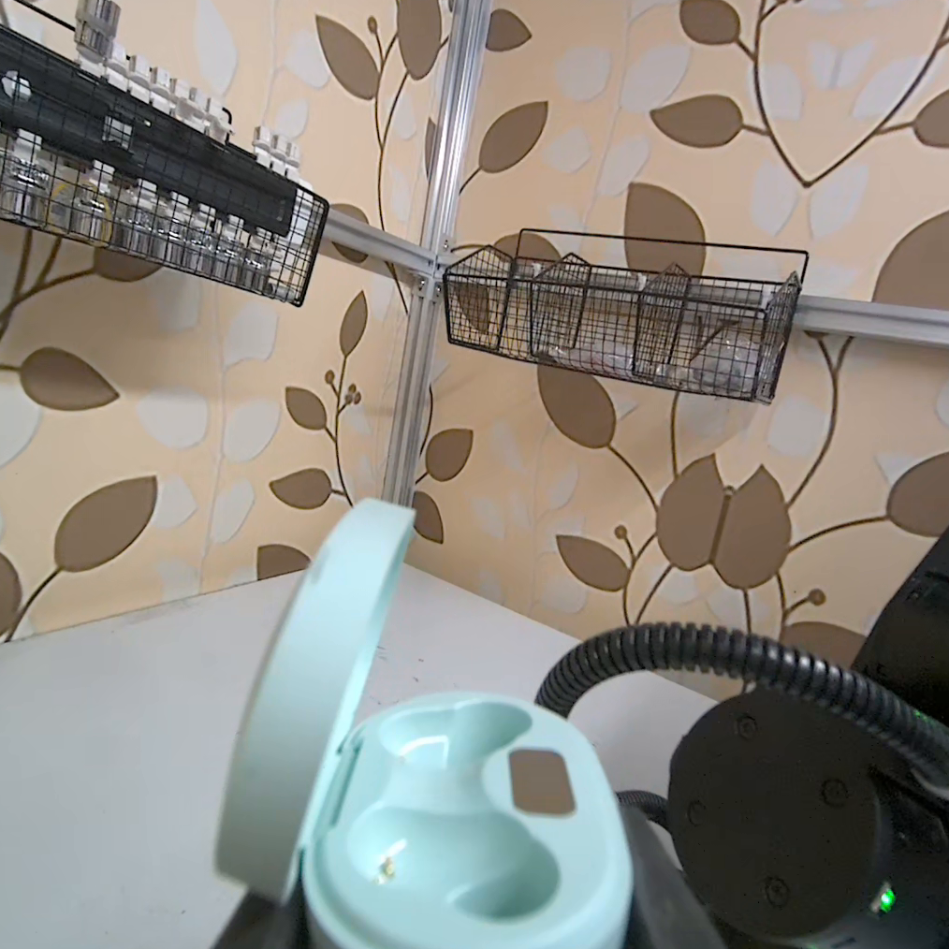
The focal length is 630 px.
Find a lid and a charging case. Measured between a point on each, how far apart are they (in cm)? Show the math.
Lid: pixel (324, 645), depth: about 7.0 cm
Charging case: pixel (504, 929), depth: about 6.3 cm
Gap across the image: about 3.2 cm
Depth gap = 7.0 - 6.3 = 0.7 cm
Distance = sqrt(gap across the image^2 + depth gap^2) = sqrt(3.2^2 + 0.7^2) = 3.3 cm
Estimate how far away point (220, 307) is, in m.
0.674
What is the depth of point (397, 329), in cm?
91.9
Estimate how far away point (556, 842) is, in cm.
7.3
